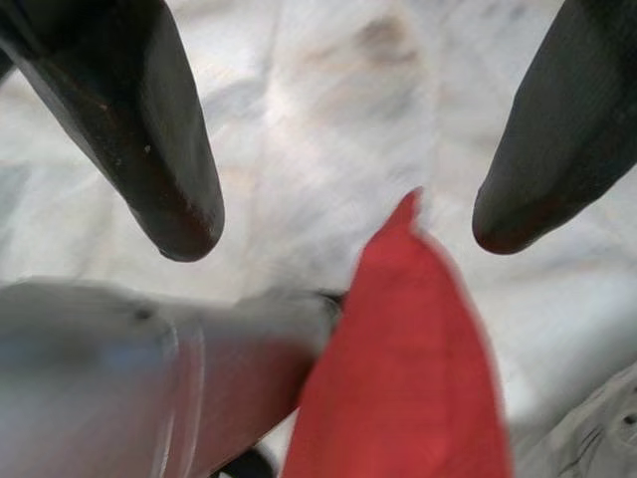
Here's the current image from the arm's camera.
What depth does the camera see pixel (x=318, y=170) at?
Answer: 69.2 centimetres
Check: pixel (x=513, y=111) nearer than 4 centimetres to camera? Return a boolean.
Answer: False
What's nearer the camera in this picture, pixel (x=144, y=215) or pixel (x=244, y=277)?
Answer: Pixel (x=144, y=215)
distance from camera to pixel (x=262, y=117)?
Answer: 71.4 centimetres
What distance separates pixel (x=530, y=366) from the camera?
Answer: 62.8 centimetres
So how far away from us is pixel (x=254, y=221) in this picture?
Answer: 69.0 centimetres
